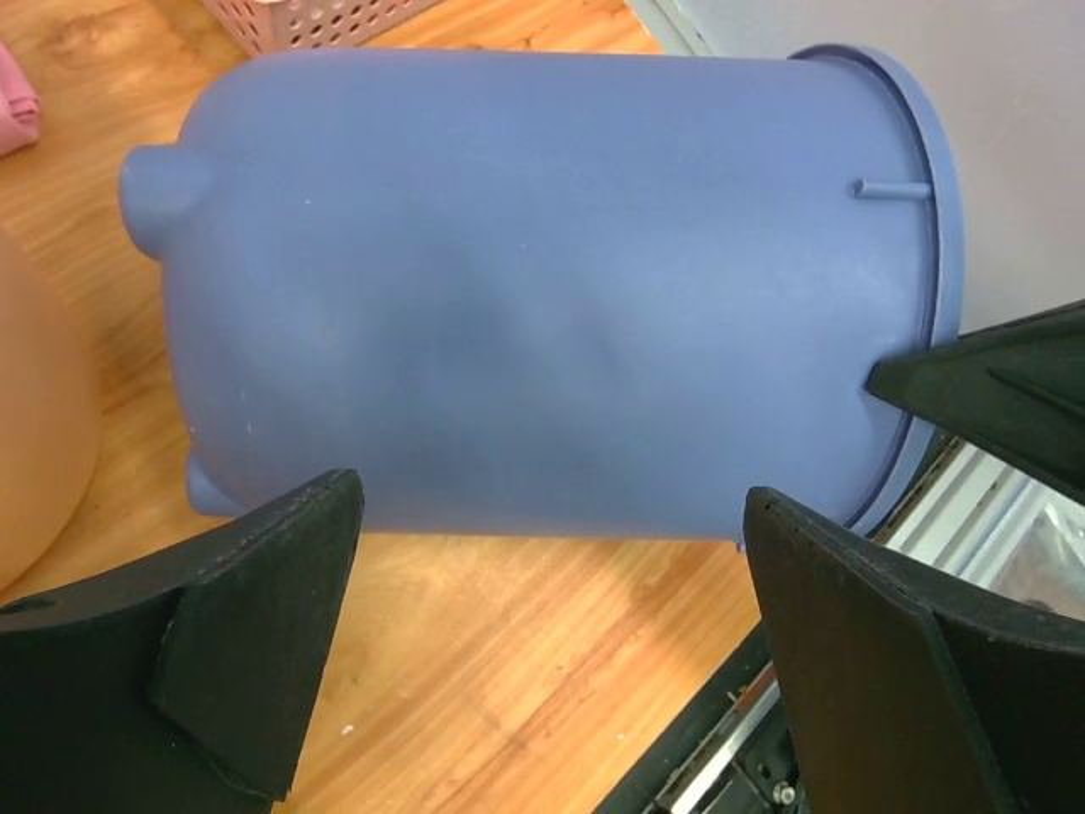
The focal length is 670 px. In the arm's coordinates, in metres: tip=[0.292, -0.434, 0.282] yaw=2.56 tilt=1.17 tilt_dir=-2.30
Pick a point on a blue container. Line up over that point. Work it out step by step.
Blue container: pixel (543, 289)
Where the gripper would land: (413, 555)
Error right in the image ≈ 0.010 m
Error up in the image ≈ 0.075 m
Image right, in the arm's axes = (cos(yaw), sin(yaw)) = (cos(2.56), sin(2.56)) = (-0.836, 0.549)
Image up, in the arm's axes = (-sin(yaw), cos(yaw)) = (-0.549, -0.836)
Move = error right · image right + error up · image up = 0.010 · (-0.836, 0.549) + 0.075 · (-0.549, -0.836) = (-0.050, -0.057) m
Target = tip + move = (0.292, -0.434) + (-0.050, -0.057) = (0.242, -0.491) m
Length of the move = √((-0.050)² + (-0.057)²) = 0.076 m
Lined up before moving (within 0.02 m)? 0.076 ≥ 0.02, so no
